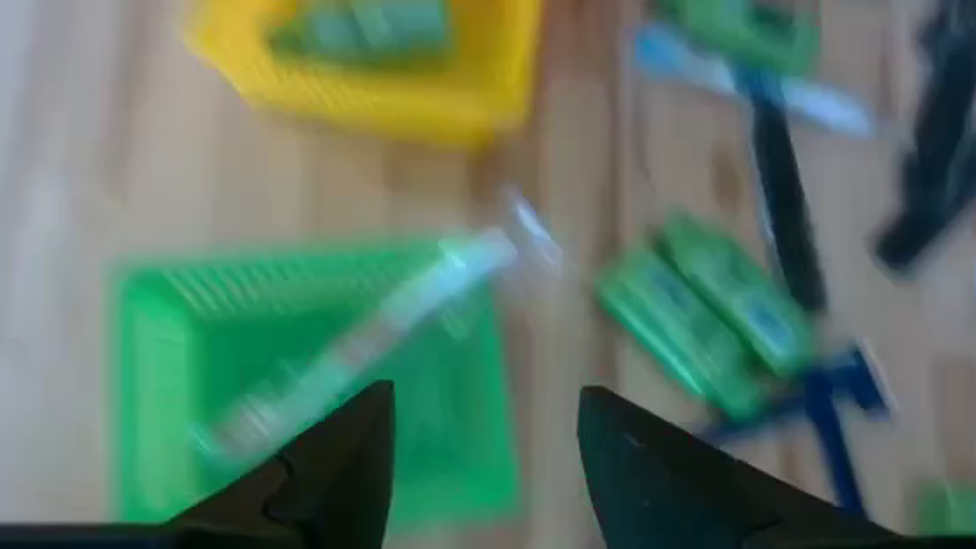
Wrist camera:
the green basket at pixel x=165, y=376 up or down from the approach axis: Down
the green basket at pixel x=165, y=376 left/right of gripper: Left
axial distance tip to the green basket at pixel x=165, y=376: 108 millimetres
